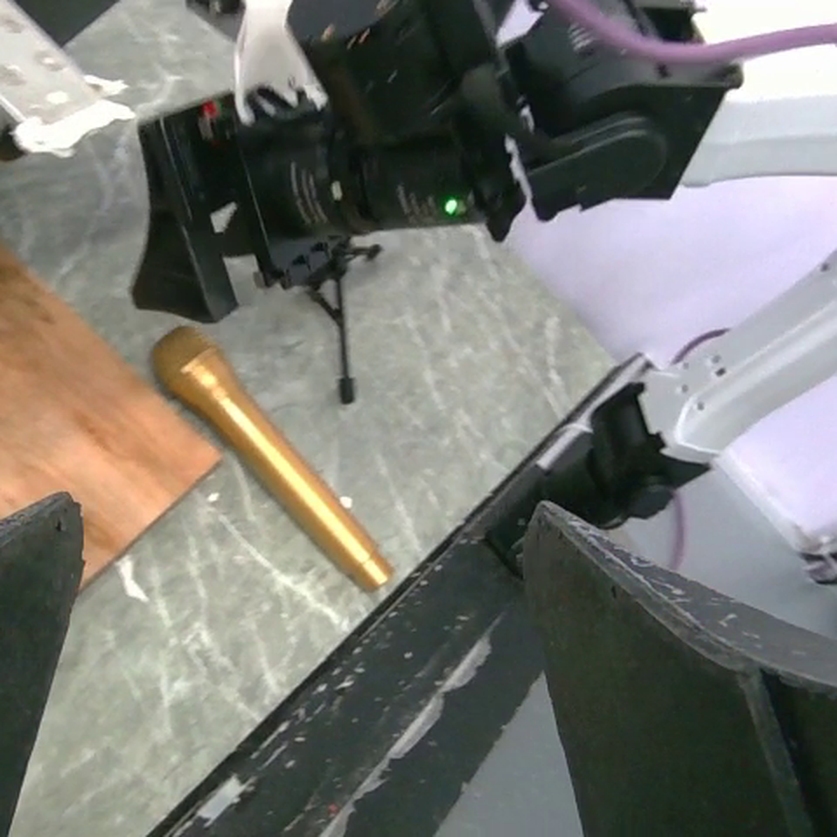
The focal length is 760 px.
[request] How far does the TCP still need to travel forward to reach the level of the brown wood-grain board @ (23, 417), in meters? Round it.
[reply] roughly 0.22 m
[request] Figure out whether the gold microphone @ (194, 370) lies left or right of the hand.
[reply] left
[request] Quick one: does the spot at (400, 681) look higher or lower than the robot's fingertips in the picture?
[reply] lower
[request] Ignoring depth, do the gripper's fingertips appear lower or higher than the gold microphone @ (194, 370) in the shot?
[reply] lower
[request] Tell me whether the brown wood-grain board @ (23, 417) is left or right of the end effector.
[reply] left
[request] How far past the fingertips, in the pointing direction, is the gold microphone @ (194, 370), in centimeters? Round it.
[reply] roughly 28 cm
